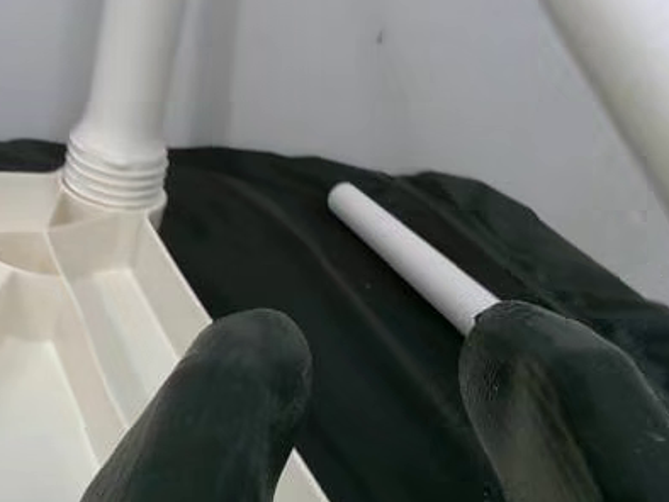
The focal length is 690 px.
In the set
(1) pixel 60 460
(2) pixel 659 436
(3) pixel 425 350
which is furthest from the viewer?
(3) pixel 425 350

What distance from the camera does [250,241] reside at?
0.450m

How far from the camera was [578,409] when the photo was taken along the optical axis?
0.068 meters

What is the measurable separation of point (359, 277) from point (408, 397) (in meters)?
0.120

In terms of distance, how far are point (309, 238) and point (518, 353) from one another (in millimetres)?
403

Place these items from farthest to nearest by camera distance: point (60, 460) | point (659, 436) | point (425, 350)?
point (425, 350) > point (60, 460) > point (659, 436)

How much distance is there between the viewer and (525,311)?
92mm

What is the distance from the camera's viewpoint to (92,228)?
32.0 centimetres

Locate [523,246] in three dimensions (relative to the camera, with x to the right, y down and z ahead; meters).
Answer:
(0.167, -0.004, 0.617)

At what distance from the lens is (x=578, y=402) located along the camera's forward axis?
2.68 inches

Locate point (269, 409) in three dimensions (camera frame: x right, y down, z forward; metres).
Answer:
(-0.007, 0.017, 0.072)

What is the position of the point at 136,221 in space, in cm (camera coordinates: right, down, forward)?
(-9.6, -1.4, 33.9)

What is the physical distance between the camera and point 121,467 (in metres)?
0.065

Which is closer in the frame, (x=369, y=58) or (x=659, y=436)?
(x=659, y=436)

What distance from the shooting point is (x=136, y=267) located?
33.2cm

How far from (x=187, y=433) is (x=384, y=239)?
41.7cm

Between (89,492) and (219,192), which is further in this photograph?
(219,192)

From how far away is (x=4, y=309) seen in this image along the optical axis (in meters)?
0.273

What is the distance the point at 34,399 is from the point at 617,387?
0.233 metres

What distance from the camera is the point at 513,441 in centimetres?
8.1

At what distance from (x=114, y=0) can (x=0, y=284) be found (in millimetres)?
193

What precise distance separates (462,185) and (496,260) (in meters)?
0.119

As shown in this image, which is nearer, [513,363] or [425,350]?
[513,363]
